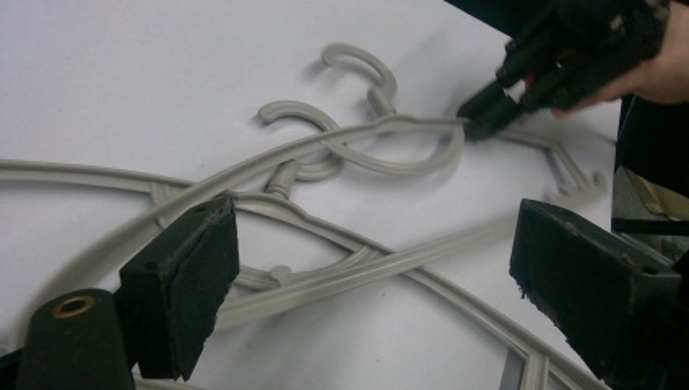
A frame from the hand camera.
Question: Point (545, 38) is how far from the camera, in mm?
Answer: About 261 millimeters.

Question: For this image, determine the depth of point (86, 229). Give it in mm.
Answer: About 169 millimeters.

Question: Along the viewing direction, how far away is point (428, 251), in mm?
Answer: About 216 millimeters.

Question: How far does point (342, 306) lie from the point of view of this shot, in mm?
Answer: About 182 millimeters.

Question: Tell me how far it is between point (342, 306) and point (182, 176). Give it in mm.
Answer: About 115 millimeters.

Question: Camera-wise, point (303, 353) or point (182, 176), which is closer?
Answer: Point (303, 353).

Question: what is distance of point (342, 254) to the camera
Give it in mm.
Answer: About 199 millimeters.

